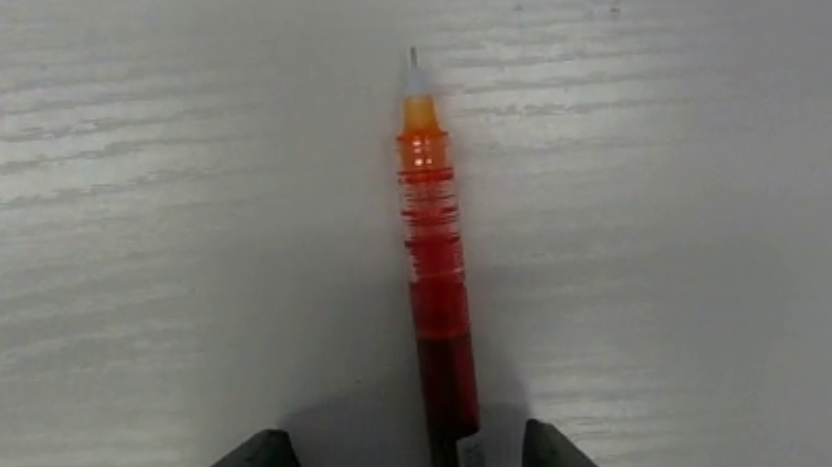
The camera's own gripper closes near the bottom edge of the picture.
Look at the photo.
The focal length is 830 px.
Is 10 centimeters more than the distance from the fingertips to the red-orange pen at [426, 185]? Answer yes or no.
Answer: Yes
